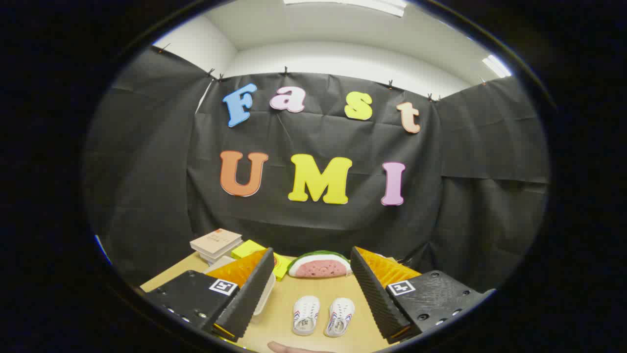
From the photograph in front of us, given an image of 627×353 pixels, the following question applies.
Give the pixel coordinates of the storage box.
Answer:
[266,294]

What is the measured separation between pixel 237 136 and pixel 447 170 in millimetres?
1448

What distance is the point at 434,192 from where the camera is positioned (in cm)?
88.1

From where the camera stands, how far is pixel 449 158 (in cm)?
79.2

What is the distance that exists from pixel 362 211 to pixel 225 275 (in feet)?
2.91

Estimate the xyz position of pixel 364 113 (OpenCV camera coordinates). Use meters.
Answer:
(0.296, -0.494, 0.899)

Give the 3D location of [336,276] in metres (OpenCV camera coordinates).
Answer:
(0.088, 0.517, 0.611)

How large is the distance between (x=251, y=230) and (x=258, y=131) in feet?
2.34

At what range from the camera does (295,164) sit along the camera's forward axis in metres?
0.90

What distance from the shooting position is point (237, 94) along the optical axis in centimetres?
89.3

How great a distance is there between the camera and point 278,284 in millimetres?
515

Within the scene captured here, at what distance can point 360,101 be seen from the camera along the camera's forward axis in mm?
900

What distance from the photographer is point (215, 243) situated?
1.928ft

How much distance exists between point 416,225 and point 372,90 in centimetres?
112.7

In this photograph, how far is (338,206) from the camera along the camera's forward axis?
0.89 metres

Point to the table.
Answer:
(275, 318)
